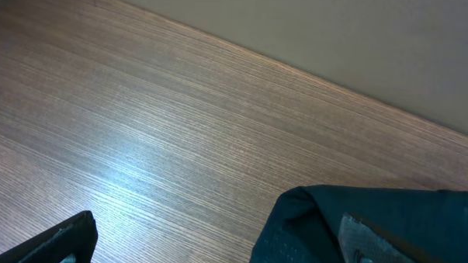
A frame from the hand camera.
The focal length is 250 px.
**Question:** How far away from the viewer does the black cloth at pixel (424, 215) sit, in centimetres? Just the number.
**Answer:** 26.3

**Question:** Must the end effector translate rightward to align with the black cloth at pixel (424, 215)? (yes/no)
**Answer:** yes

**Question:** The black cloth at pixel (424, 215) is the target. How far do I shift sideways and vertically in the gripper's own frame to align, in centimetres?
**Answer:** right by 21.7; down by 12.0

